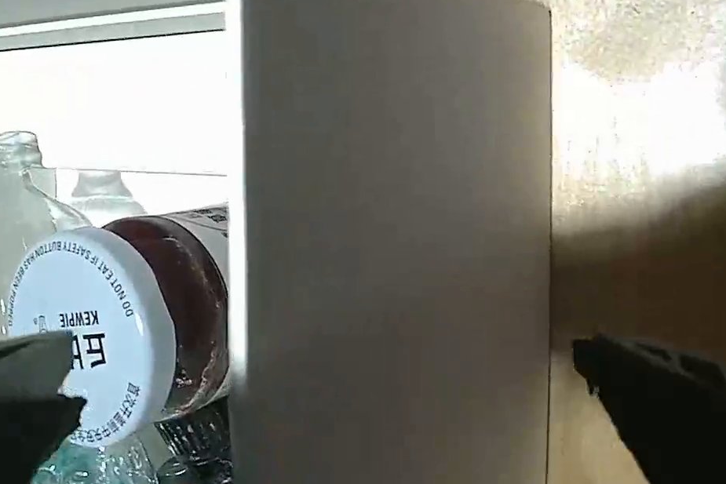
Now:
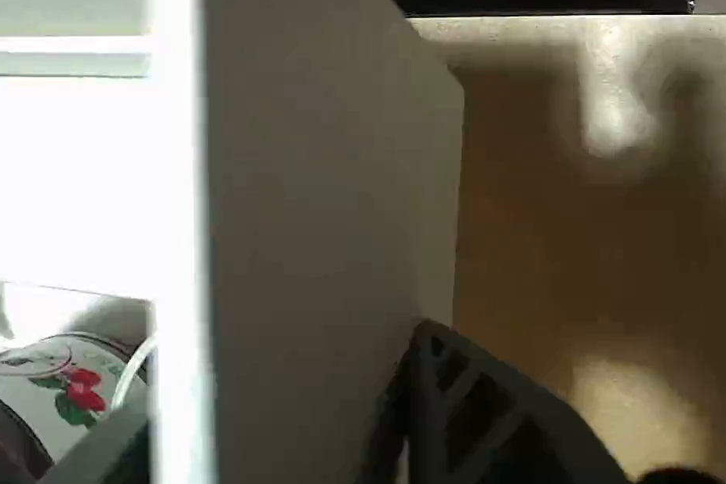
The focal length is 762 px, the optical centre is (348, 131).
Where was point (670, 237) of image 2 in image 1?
hidden
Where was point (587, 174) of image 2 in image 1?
hidden
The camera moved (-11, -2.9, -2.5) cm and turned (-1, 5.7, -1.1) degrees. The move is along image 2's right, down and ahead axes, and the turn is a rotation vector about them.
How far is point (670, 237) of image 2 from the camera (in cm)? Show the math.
Same point in image 1: hidden, so can't triangulate
Depth ≈ 26.6 cm
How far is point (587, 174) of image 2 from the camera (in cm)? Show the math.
Same point in image 1: hidden, so can't triangulate
Depth ≈ 27.7 cm
